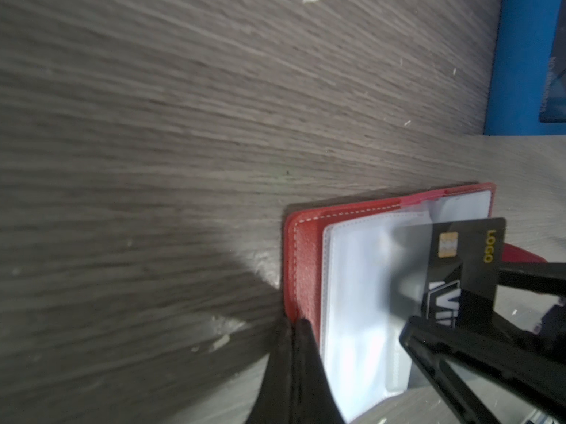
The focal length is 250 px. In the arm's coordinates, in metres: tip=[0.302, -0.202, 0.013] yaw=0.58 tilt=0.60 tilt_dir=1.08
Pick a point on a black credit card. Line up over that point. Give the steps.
Black credit card: pixel (463, 259)
Where the gripper would land: (283, 335)
Error right in the image ≈ 0.081 m
Error up in the image ≈ 0.020 m
Image right, in the arm's axes = (cos(yaw), sin(yaw)) = (cos(0.58), sin(0.58)) = (0.836, 0.548)
Image up, in the arm's axes = (-sin(yaw), cos(yaw)) = (-0.548, 0.836)
Move = error right × image right + error up × image up = 0.081 × (0.836, 0.548) + 0.020 × (-0.548, 0.836) = (0.057, 0.061) m
New position = tip + move = (0.302, -0.202) + (0.057, 0.061) = (0.359, -0.141) m
Distance to move = √(0.057² + 0.061²) = 0.083 m
Lined up before moving (within 0.02 m)? 0.083 ≥ 0.02, so no
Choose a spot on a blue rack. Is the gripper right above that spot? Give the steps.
Blue rack: pixel (516, 62)
Where the gripper would land: (283, 335)
Error right in the image ≈ 0.138 m
Error up in the image ≈ 0.110 m
Image right, in the arm's axes = (cos(yaw), sin(yaw)) = (cos(0.58), sin(0.58)) = (0.836, 0.548)
Image up, in the arm's axes = (-sin(yaw), cos(yaw)) = (-0.548, 0.836)
Move = error right × image right + error up × image up = 0.138 × (0.836, 0.548) + 0.110 × (-0.548, 0.836) = (0.055, 0.168) m
New position = tip + move = (0.302, -0.202) + (0.055, 0.168) = (0.357, -0.034) m
Distance to move = √(0.055² + 0.168²) = 0.177 m
Lined up (within 0.02 m)? 0.177 ≥ 0.02, so no
